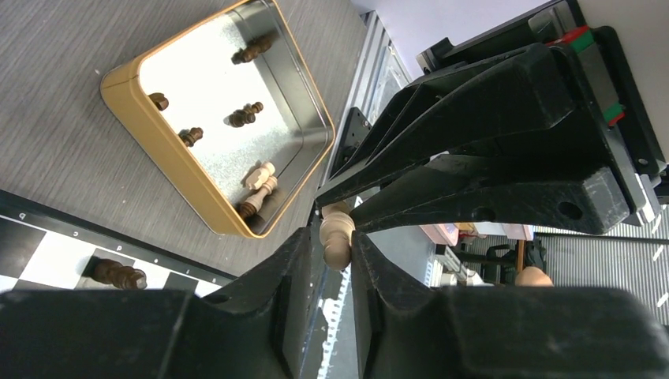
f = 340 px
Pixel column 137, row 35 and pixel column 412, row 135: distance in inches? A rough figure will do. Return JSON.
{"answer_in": 11}

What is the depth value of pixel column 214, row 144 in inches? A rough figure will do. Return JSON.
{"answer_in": 14}

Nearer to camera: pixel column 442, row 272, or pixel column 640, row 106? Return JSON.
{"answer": "pixel column 640, row 106"}

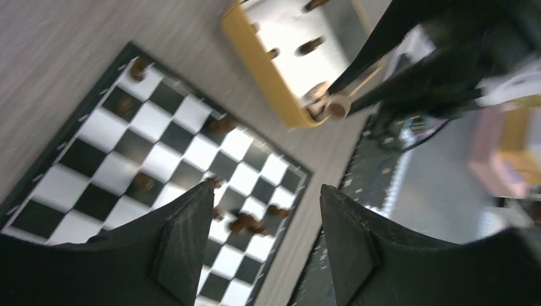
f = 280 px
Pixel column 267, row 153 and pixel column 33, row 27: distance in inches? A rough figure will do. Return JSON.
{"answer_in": 11}

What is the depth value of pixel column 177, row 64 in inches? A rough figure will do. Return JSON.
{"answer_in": 13}

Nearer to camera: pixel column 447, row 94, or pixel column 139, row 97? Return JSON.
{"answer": "pixel column 447, row 94"}

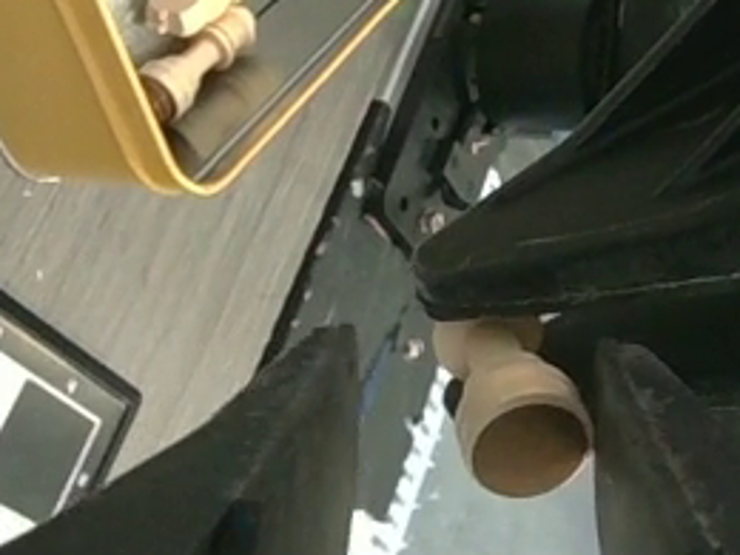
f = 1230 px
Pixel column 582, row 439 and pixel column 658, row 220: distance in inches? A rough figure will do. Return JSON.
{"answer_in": 1}

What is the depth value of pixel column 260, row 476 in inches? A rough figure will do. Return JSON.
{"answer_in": 4}

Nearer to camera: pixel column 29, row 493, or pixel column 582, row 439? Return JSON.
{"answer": "pixel column 582, row 439"}

